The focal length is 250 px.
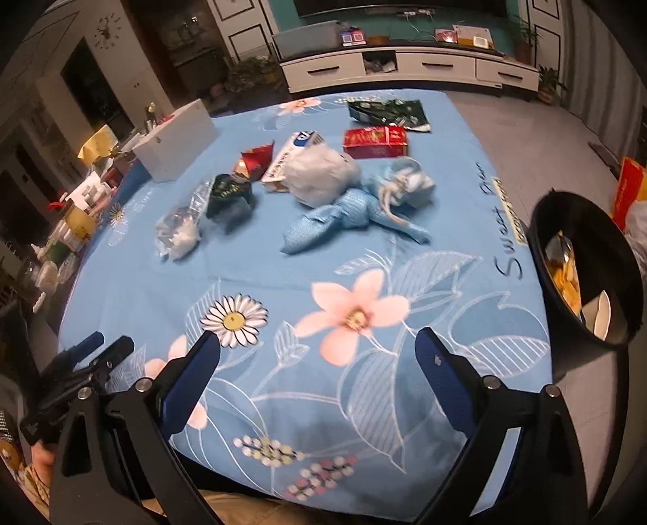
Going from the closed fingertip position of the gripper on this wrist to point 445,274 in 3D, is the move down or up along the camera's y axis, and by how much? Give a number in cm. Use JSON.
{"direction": "up", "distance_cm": 2.6}

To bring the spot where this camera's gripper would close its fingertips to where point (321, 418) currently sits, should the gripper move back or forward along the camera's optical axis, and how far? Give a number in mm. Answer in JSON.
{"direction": "forward", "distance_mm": 34}

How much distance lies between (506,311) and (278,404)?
0.681 ft

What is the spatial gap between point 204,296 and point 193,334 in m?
0.046

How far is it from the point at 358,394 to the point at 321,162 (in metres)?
0.217

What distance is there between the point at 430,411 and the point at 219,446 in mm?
178

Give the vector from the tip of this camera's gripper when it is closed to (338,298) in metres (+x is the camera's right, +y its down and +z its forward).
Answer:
(0.015, -0.005, 0.090)

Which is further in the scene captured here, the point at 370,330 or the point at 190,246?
the point at 190,246

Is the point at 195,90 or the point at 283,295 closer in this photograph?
the point at 283,295

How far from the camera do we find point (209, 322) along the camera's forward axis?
0.774ft

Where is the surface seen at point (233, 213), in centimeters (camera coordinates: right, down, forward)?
(-10.7, -6.1, 29.1)

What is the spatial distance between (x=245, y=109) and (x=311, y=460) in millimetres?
2001

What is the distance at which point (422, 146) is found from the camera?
31.5cm

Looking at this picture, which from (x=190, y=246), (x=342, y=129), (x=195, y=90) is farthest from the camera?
(x=195, y=90)

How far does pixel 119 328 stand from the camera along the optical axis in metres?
0.266

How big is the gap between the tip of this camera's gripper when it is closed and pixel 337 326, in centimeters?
7.8

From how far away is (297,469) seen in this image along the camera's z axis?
14.2 centimetres

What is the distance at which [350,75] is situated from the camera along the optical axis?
55.85 inches

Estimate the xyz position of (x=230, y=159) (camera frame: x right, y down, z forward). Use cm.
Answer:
(-17.3, -20.0, 43.1)

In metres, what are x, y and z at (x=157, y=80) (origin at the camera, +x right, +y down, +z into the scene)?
(-1.759, -1.971, 1.691)

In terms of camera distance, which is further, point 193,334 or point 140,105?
point 140,105

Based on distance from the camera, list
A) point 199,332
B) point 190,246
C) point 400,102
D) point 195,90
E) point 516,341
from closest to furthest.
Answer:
point 516,341 → point 199,332 → point 190,246 → point 400,102 → point 195,90

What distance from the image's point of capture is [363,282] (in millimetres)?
222

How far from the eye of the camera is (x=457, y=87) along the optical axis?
1309mm

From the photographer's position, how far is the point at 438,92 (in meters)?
0.424

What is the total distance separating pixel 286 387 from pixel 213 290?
0.451 feet

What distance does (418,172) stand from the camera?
0.729 ft
